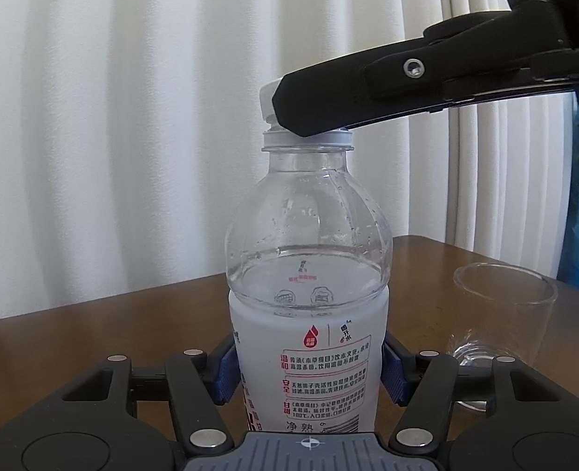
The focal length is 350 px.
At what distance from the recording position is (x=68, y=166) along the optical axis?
14.26 inches

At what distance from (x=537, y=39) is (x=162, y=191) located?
17.49 inches

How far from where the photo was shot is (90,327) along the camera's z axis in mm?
322

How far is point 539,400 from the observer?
61 millimetres

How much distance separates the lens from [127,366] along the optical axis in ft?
0.277

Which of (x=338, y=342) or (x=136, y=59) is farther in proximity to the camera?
(x=136, y=59)

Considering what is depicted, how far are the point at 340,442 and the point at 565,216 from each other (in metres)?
1.386

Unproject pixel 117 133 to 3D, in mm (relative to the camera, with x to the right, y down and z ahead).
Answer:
(-231, -138, 413)

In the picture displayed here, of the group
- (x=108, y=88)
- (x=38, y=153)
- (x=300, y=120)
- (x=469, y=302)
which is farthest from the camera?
(x=108, y=88)

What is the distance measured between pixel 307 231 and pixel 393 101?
0.043 m

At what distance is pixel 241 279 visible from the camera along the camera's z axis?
0.346 feet

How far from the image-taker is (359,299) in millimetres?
102

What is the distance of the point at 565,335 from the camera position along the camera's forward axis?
249mm

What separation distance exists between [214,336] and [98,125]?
31.2 cm

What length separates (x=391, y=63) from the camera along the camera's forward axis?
0.072 m

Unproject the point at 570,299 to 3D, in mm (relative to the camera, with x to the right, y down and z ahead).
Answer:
(344, 73, 318)

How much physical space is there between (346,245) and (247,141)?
0.422 metres

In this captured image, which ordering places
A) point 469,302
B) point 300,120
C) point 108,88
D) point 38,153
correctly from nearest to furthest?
point 300,120 → point 469,302 → point 38,153 → point 108,88

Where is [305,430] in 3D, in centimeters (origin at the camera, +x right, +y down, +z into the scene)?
(0.5, 6.6, 10.5)

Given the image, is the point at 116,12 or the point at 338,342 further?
the point at 116,12

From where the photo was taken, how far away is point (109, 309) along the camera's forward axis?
36.6cm

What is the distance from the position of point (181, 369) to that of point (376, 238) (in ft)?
0.224

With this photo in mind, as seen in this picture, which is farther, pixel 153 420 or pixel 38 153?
pixel 38 153
